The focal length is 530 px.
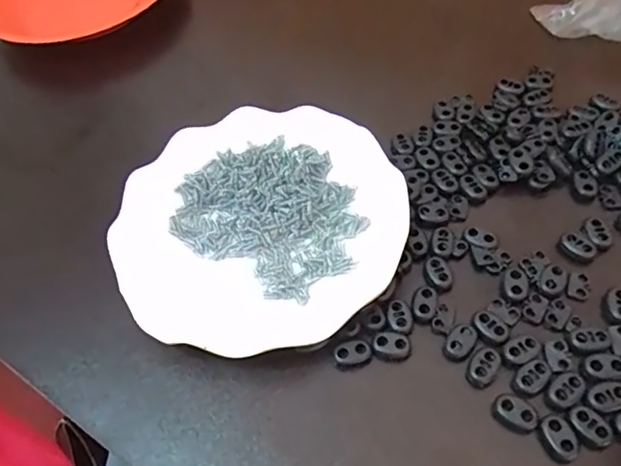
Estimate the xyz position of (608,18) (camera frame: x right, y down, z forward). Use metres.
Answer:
(0.231, -0.166, 0.408)

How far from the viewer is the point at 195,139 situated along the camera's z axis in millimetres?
370

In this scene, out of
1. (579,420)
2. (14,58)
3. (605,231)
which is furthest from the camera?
(14,58)

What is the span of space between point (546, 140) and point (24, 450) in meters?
0.916

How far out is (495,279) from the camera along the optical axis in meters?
0.316

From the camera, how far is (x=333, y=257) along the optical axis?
1.068ft

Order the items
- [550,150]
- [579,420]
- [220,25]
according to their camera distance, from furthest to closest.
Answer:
[220,25] → [550,150] → [579,420]

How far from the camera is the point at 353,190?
347 mm

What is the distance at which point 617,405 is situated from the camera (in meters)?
0.264

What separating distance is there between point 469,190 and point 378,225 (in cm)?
7.1

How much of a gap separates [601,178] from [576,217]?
31 millimetres

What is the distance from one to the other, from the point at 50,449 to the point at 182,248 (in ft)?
2.467

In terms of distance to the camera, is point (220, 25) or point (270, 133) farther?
point (220, 25)

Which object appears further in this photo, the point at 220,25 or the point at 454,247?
the point at 220,25

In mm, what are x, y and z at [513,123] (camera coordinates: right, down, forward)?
(145, -79, 377)

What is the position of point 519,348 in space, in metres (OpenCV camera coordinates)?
(0.112, 0.062, 0.284)

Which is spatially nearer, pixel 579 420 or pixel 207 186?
pixel 579 420

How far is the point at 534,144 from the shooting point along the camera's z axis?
1.178 ft

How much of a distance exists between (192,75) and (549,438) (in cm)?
45.2

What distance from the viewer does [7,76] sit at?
48.0 cm

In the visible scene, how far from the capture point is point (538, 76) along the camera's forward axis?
15.79 inches

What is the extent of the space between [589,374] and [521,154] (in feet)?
0.483

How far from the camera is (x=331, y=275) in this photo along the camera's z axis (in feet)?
1.043
